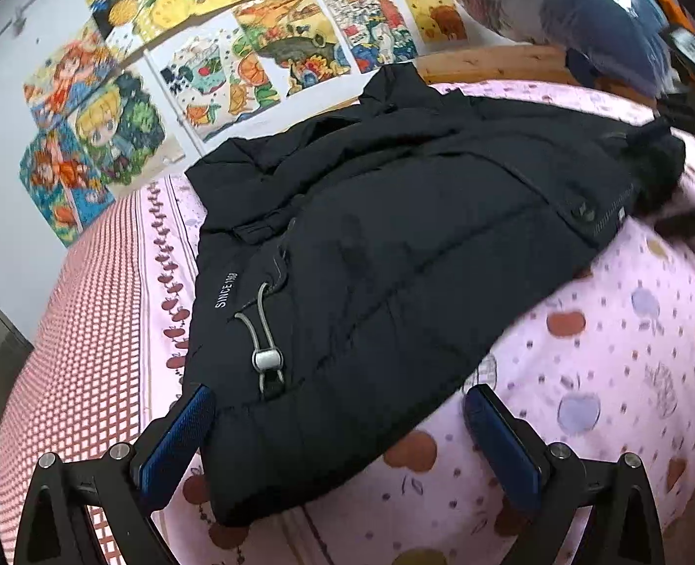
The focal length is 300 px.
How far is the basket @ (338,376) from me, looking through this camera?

No basket in view.

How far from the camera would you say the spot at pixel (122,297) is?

262 millimeters.

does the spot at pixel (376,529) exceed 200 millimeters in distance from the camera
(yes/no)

No.

